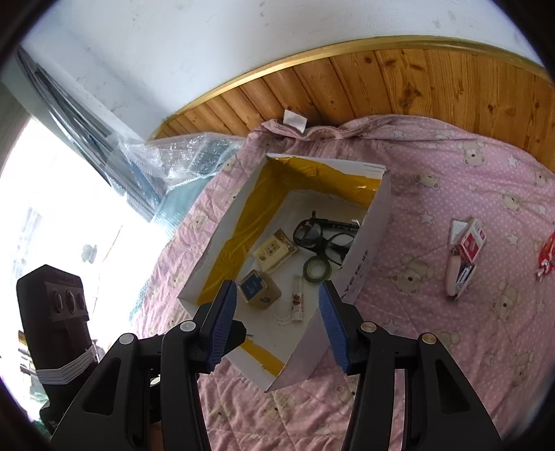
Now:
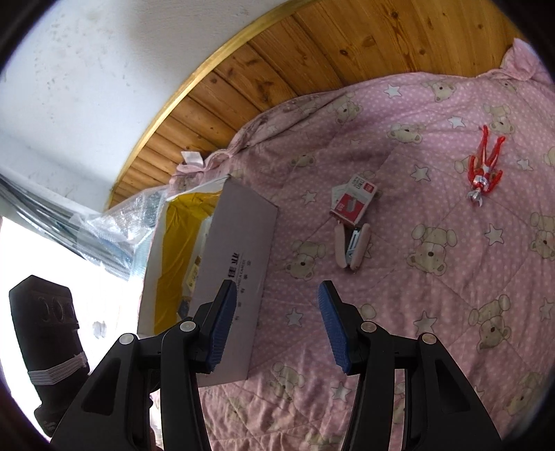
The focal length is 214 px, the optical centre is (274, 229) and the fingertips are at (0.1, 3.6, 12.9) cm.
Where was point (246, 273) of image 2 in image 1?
[362, 272]
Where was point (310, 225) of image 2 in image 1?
[424, 245]
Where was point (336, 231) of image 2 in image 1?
[454, 262]
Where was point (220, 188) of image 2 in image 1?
[372, 176]
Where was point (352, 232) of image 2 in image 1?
[464, 268]
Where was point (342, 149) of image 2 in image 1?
[463, 188]
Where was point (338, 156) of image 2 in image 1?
[459, 193]
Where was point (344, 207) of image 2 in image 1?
[468, 245]
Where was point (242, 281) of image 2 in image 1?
[358, 280]
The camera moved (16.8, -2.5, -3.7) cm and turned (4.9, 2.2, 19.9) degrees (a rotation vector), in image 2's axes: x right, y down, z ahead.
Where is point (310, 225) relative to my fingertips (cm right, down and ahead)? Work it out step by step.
Match in image 1: (424, 245)
Lens distortion: too large to triangulate
Estimated depth: about 32.0 cm
Right of the camera = (x - centre x) * depth / focal length = (310 - 274) * 32.0 / 214 = 5.4 cm
Down from the camera = (y - centre y) * depth / focal length = (225 - 229) * 32.0 / 214 = -0.6 cm
From the fingertips = (right, down, depth) - fingertips = (5.4, -0.6, 32.0) - (0.1, 3.6, 12.9) = (5.3, -4.2, 19.1) cm
Between the fingers? no
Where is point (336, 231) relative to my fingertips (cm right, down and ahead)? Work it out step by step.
Match in image 1: (454, 262)
Lens distortion: too large to triangulate
Estimated depth: about 26.4 cm
Right of the camera: about 7.9 cm
Down from the camera: about 0.2 cm
From the fingertips = (right, down, depth) - fingertips = (7.9, 0.2, 26.4) - (0.1, 3.6, 12.9) = (7.8, -3.4, 13.5) cm
Between the fingers? no
